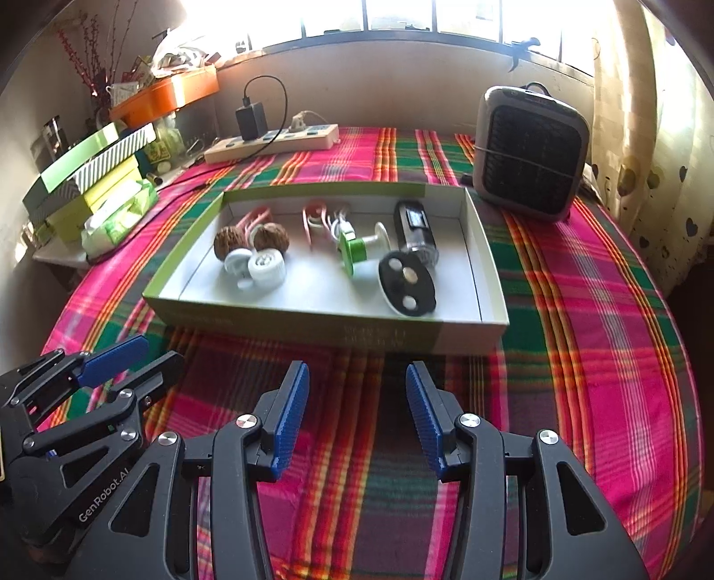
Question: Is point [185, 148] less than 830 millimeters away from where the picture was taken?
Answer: Yes

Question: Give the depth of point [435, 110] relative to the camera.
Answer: 461 millimeters

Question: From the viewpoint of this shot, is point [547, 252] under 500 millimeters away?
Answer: Yes

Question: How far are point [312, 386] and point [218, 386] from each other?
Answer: 62 millimeters

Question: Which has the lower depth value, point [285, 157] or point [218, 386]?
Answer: Point [218, 386]

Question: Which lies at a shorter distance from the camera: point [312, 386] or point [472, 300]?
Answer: Point [312, 386]

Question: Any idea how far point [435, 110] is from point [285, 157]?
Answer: 337 millimeters

